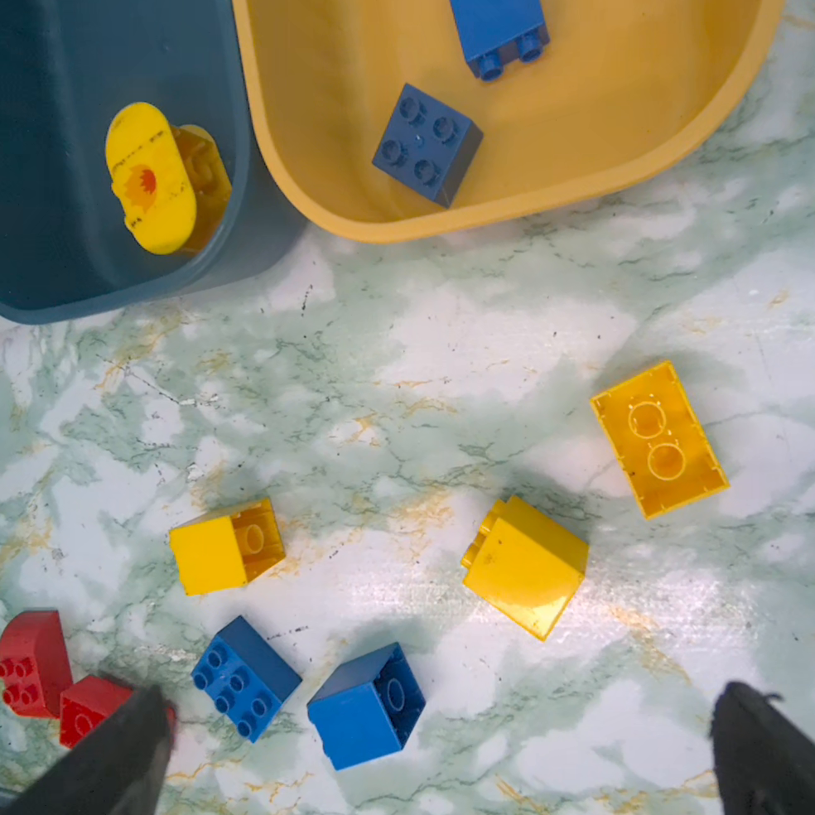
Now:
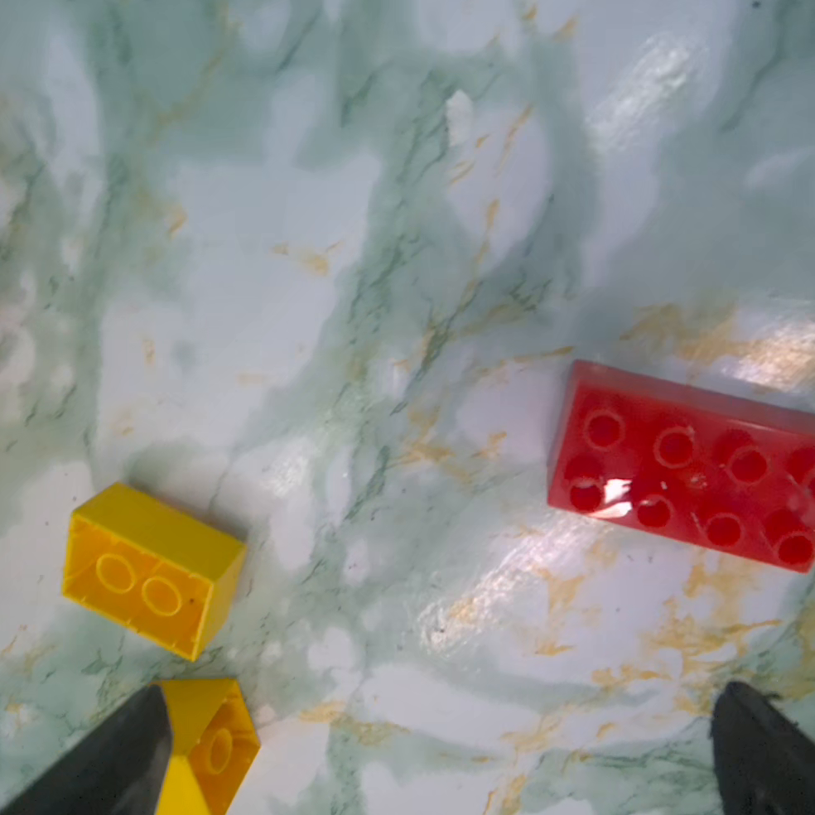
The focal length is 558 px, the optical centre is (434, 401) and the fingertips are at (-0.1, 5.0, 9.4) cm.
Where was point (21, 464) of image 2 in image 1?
[583, 283]
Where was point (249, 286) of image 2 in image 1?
out of view
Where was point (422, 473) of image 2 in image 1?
out of view
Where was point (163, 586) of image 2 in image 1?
[675, 457]
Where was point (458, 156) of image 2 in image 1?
out of view
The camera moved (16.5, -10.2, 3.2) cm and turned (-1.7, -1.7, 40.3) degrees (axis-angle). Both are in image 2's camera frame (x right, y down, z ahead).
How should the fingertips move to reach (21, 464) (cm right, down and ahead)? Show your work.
Same point in image 1: (583, 283)
Lens distortion: small
Corrected for the turn = (583, 283) rotated by (1.7, 1.7, -40.3) degrees = (482, 191)
Shift in x = 482 − 21 = 461 px
Pixels from centre = 482 − 434 = 48 px
Depth = (focal length × move right − pixels from centre × move ahead) ÷ shift = (558 × 16.5 − 48 × 3.2) ÷ 461 = (9207 − 153.6) ÷ 461 = 9053.4 ÷ 461 = 19.6 cm
Right of the camera ≈ -14.6 cm
Down from the camera ≈ 2.1 cm
From the fingertips = (right, down, depth) − fingertips = (-14.6, 2.1, 19.6) − (-0.1, 5.0, 9.4) = (-14.5, -2.9, 10.2) cm
Between the fingers? no
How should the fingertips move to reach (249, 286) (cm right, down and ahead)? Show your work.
Same point in image 1: out of view, so can't triangulate
Depth ≈ 15.7 cm
Right of the camera ≈ -5.2 cm
Down from the camera ≈ -3.0 cm
From the fingertips = (right, down, depth) − fingertips = (-5.2, -3.0, 15.7) − (-0.1, 5.0, 9.4) = (-5.1, -8.0, 6.3) cm
Between the fingers? no
